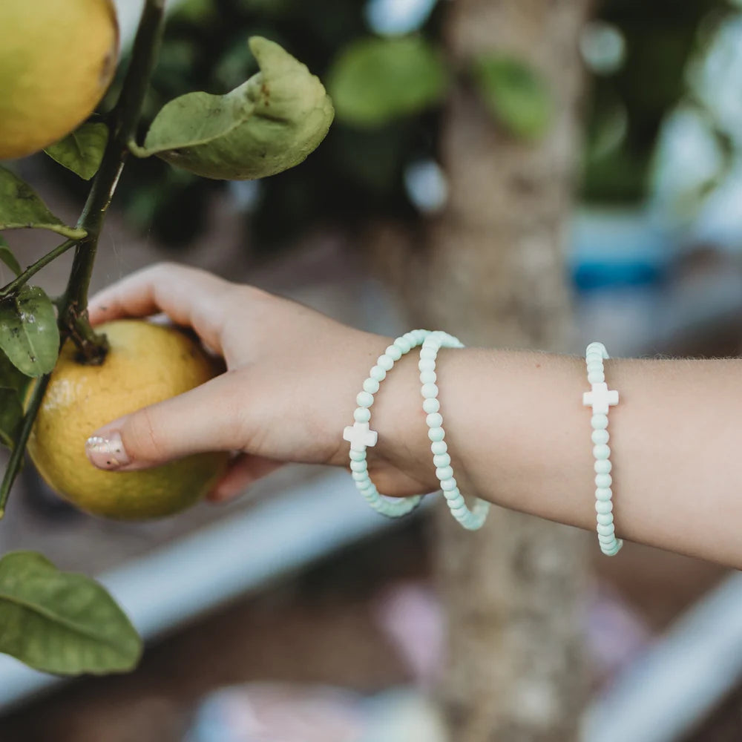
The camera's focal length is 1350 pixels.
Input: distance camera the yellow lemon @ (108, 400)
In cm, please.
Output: 38.3 cm.
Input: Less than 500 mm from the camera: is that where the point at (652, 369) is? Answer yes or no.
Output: Yes.
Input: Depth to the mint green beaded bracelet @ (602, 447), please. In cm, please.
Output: 37.1 cm.
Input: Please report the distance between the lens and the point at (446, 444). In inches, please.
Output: 15.1 in.
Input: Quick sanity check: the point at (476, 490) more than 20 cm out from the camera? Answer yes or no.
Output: Yes.
